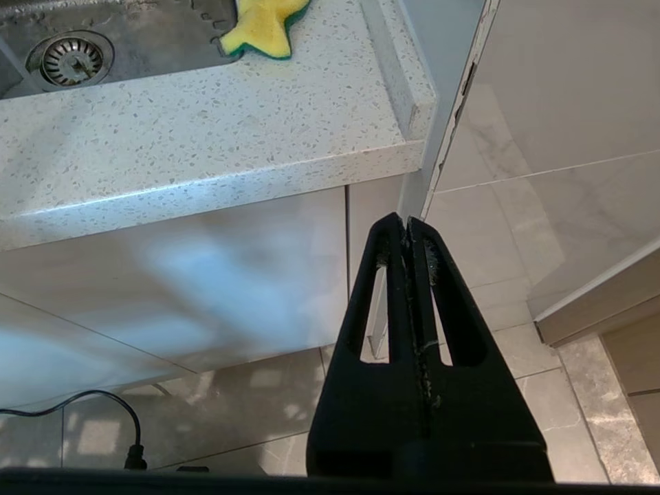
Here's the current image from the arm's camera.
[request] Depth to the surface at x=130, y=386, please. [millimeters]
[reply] 962mm
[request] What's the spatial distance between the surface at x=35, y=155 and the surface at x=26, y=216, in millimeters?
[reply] 44mm
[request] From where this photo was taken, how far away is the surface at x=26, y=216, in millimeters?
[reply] 288mm
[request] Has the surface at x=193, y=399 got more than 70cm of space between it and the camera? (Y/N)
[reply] Y
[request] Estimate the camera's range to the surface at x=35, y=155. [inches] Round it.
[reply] 12in
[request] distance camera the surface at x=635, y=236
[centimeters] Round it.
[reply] 52cm
